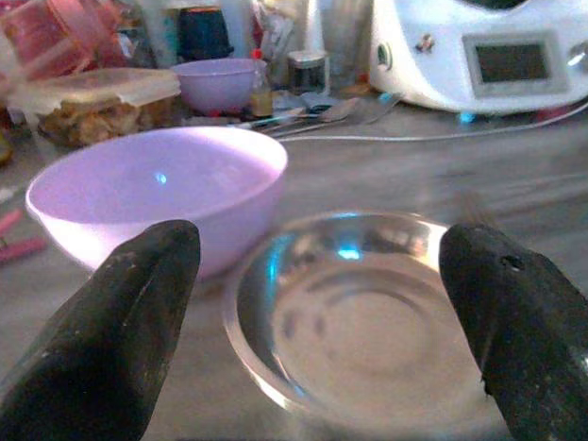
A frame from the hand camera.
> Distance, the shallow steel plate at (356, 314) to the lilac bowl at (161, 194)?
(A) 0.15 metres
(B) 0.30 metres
(A)
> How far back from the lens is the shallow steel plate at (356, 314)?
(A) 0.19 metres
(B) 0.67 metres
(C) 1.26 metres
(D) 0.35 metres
(A)
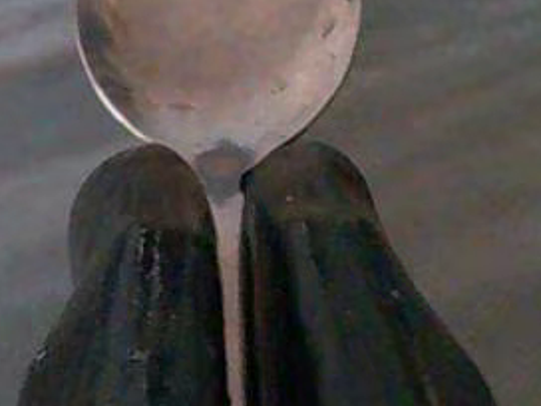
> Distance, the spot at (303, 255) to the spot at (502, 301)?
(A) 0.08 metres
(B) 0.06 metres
(B)
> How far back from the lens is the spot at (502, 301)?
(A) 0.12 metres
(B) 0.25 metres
(A)
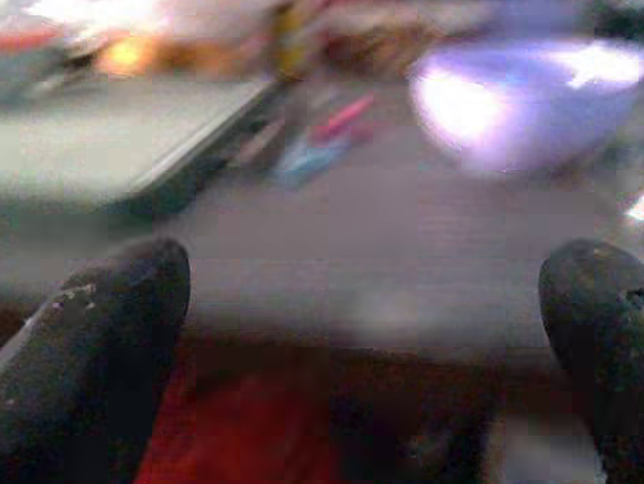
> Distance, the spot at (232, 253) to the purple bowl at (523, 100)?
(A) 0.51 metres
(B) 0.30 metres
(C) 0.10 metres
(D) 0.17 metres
(D)
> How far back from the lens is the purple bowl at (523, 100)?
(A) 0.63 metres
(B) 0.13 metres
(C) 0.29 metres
(C)
